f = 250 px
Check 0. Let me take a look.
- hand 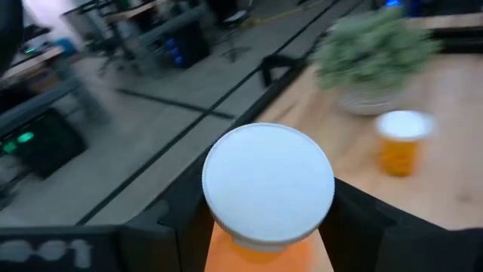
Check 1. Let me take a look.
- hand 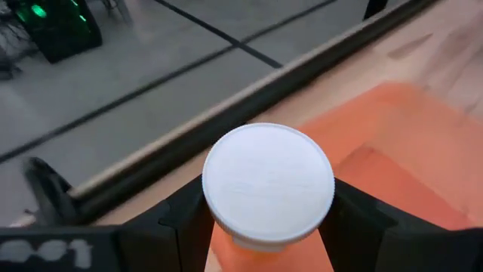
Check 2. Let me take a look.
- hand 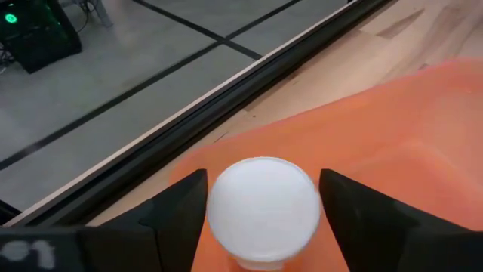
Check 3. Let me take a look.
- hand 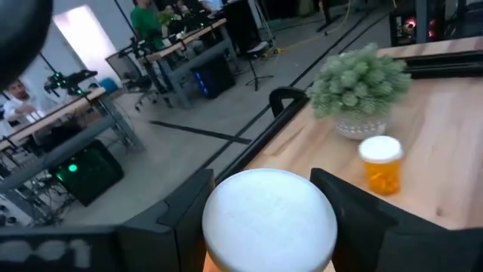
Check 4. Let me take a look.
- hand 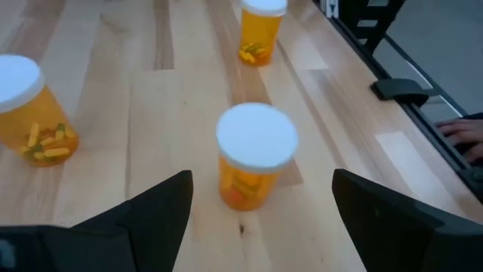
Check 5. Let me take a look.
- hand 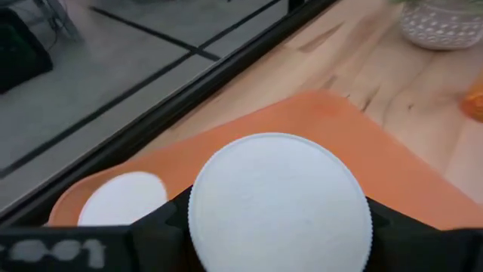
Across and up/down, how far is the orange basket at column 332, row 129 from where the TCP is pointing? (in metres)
right 0.048, up 0.006
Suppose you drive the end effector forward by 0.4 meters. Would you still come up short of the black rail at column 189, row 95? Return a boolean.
false
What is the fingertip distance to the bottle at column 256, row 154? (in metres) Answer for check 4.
0.022
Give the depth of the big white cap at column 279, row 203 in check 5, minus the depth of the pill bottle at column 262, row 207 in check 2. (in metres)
-0.033
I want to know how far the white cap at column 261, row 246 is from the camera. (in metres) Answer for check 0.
0.077
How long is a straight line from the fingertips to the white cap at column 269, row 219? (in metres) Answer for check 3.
0.031
